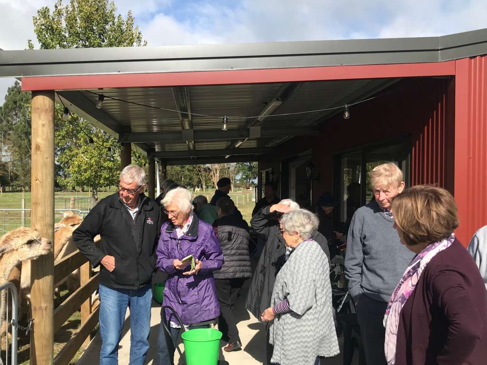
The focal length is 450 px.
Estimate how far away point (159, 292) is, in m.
6.531
